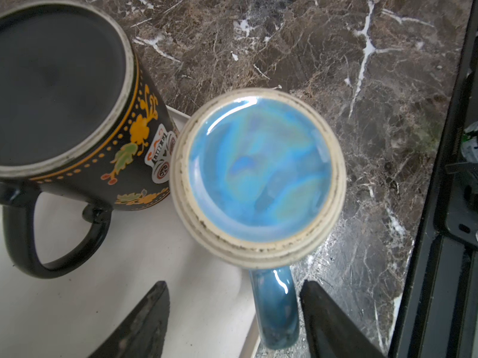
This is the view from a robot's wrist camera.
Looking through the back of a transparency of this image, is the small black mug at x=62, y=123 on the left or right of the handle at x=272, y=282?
right
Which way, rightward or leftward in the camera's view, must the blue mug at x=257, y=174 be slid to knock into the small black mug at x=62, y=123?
leftward
